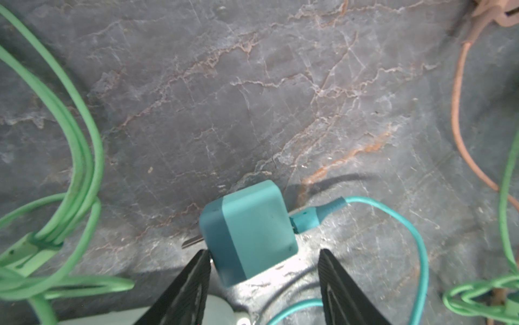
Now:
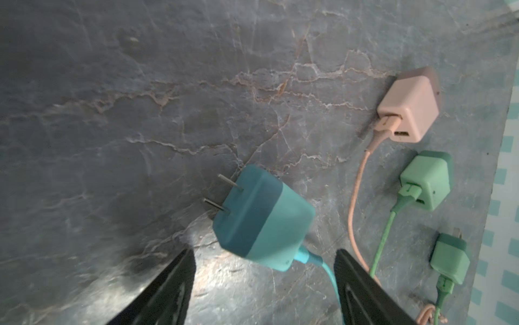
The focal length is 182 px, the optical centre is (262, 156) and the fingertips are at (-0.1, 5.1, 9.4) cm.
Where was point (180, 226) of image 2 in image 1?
[277, 149]
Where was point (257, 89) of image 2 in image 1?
[320, 16]
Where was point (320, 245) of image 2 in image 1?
[420, 167]
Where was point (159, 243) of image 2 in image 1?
[264, 162]
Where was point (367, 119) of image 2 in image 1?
[459, 11]
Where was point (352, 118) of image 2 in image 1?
[436, 15]
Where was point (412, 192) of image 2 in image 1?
out of view
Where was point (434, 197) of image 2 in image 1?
out of view
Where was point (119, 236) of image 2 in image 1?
[237, 158]
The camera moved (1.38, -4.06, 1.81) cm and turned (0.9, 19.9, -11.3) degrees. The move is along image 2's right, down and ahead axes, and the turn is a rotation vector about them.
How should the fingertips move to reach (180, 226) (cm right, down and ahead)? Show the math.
Same point in image 1: (277, 149)
Lens distortion: small
Corrected for the turn = (277, 149) rotated by (-0.9, -19.9, 11.3) degrees = (214, 148)
Shift in y = 148 − 226 = -78 px
Pixels from centre = 148 − 156 = -8 px
Depth = (focal length × move down − pixels from centre × move ahead) / shift = (182 × (-4.06) − (-8) × 1.81) / (-78) = (-738.92 − (-14.48)) / (-78) = -724.44 / (-78) = 9.3 cm
Right of the camera ≈ -4.2 cm
Down from the camera ≈ 3.3 cm
From the fingertips = (right, down, depth) − fingertips = (-4.2, 3.3, 9.3) − (-0.1, 5.1, 9.4) = (-4.1, -1.8, -0.1) cm
Between the fingers? maybe
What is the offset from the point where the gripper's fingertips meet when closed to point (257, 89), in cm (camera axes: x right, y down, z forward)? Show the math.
Same point in image 1: (320, 16)
Lens distortion: small
Corrected for the turn = (320, 16) rotated by (-0.9, -19.9, 11.3) degrees = (279, 37)
Shift in y = 37 − 89 = -52 px
Pixels from centre = 37 − 156 = -119 px
Depth = (focal length × move down − pixels from centre × move ahead) / shift = (182 × (-4.06) − (-119) × 1.81) / (-52) = (-738.92 − (-215.39)) / (-52) = -523.53 / (-52) = 10.1 cm
Right of the camera ≈ -0.3 cm
Down from the camera ≈ -3.5 cm
From the fingertips = (right, down, depth) − fingertips = (-0.3, -3.5, 10.1) − (-0.1, 5.1, 9.4) = (-0.2, -8.6, 0.7) cm
Between the fingers? no
